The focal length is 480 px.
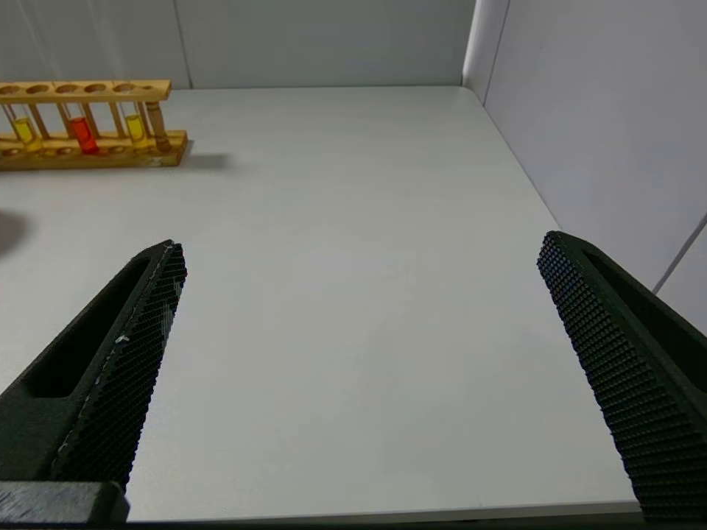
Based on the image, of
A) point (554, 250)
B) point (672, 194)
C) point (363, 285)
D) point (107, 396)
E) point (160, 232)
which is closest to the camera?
point (107, 396)

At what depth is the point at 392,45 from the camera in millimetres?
680

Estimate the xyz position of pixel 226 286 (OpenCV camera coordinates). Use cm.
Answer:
(-10.7, 1.8, 39.6)

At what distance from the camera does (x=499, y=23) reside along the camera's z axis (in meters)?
0.61

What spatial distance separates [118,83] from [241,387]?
363 mm

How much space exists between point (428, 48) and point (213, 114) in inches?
12.45

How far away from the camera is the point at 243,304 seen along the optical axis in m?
0.38

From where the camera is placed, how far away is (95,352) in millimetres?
89

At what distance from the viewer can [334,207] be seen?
1.597 ft

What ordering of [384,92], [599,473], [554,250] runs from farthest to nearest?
1. [384,92]
2. [599,473]
3. [554,250]

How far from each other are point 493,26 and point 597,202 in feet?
1.06

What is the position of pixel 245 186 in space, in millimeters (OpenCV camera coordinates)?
(-116, -84, 510)

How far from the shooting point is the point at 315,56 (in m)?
0.68

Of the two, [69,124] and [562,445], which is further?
[69,124]

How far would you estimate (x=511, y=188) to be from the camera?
529 millimetres

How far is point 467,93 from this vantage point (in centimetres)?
71.2

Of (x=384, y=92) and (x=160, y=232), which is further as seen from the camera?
(x=384, y=92)

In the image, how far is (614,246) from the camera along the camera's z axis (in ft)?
1.31

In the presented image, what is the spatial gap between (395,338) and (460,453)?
9.7 cm

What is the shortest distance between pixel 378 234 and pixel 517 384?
0.620 feet

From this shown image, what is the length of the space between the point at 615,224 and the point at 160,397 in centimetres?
37.0

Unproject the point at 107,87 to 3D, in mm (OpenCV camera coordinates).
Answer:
(-256, -184, 484)

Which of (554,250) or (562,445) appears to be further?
(562,445)
